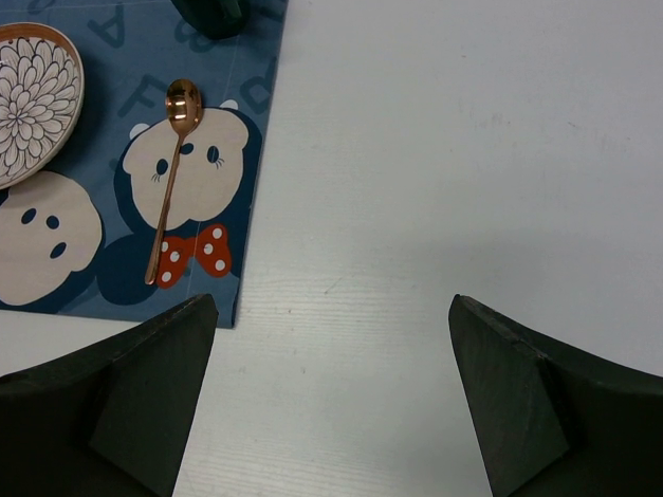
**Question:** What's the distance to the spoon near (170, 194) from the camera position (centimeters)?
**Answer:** It's about 40.6 cm away.

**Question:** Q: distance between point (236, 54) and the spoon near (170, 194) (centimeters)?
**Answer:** It's about 16.7 cm.

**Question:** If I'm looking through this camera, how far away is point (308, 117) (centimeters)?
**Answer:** Around 40.8 cm.

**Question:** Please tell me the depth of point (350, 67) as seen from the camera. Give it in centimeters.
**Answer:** The depth is 41.6 cm.

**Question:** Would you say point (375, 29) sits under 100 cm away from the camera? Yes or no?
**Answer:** yes

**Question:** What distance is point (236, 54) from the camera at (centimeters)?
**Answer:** Depth: 43.9 cm.

